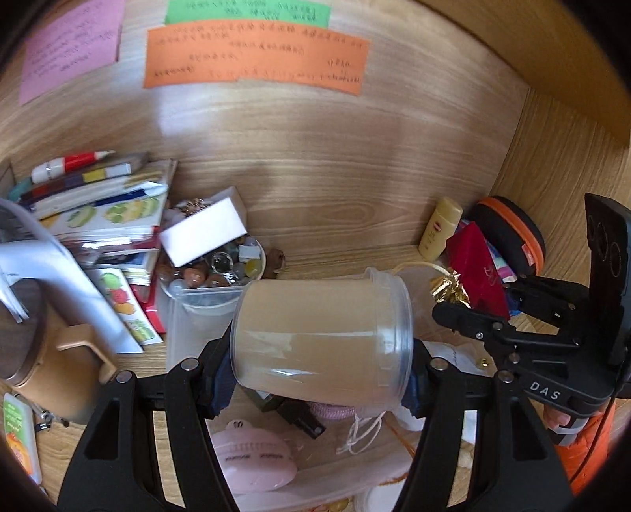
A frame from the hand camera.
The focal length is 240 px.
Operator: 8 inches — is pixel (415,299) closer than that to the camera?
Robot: nope
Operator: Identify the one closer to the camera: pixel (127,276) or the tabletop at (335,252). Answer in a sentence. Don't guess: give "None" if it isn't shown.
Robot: Pixel (127,276) is nearer the lens.
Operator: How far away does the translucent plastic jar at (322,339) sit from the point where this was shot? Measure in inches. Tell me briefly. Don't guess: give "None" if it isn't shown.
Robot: Estimated at 3.2 inches.
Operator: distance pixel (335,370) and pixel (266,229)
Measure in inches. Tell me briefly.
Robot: Close to 9.0 inches.
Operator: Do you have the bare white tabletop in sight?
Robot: nope
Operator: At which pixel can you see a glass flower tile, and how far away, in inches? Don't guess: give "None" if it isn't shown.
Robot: None
